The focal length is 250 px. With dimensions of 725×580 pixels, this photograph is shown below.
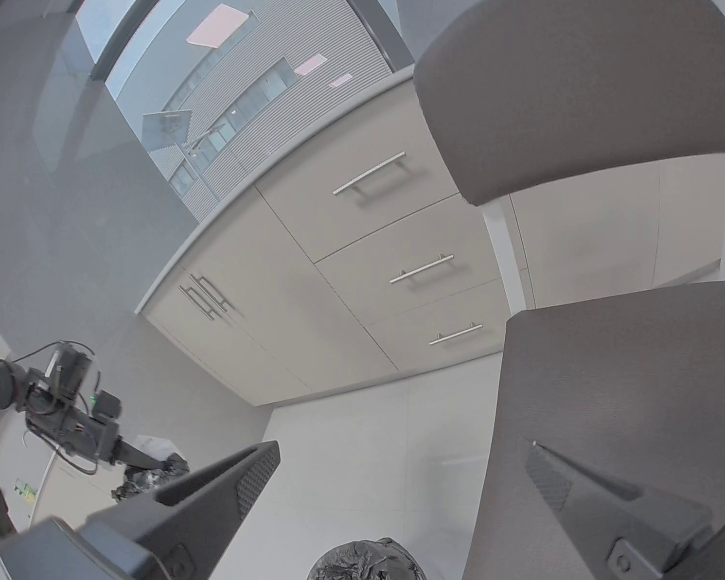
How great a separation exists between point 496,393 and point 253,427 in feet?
3.524

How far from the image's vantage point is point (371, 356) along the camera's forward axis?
0.763m

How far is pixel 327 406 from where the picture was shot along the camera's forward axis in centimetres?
101.0

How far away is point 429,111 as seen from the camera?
22.6 centimetres

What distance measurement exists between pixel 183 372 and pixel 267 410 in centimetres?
46.2

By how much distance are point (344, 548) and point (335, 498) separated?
386 mm

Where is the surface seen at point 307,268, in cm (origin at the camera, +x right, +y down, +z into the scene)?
(-13.4, -5.2, 61.1)

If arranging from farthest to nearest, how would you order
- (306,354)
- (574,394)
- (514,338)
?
(306,354)
(514,338)
(574,394)

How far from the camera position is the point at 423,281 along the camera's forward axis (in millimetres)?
577

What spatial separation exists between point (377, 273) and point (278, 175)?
0.985 feet

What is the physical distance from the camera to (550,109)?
0.552 feet

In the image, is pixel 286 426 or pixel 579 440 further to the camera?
pixel 286 426

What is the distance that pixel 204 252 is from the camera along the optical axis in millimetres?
631

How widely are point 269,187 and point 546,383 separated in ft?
1.896

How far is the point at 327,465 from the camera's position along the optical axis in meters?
0.771

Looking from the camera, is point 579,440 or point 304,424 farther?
point 304,424

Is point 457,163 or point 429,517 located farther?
point 429,517

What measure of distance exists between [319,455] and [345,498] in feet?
0.730

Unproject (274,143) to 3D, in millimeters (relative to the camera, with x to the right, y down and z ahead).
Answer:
(-344, -565, 895)

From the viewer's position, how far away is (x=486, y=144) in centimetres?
21.6

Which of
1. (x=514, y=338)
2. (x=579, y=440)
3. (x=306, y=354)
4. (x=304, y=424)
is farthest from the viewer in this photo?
(x=304, y=424)

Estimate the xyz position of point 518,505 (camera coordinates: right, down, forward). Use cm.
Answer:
(12.6, 17.8, 13.8)

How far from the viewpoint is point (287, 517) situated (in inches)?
26.19
